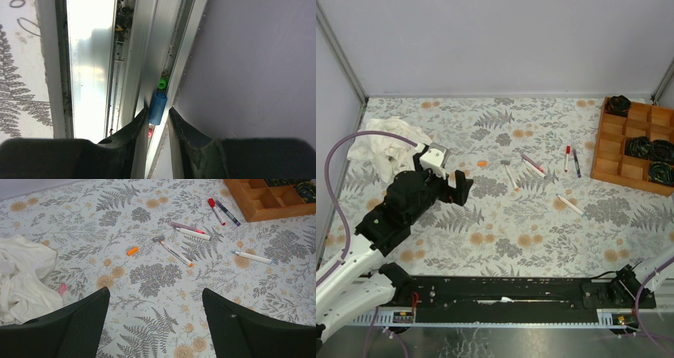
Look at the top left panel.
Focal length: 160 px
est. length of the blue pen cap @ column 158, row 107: 0.030 m.
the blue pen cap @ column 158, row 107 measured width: 0.012 m.
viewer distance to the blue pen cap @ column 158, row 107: 0.140 m.
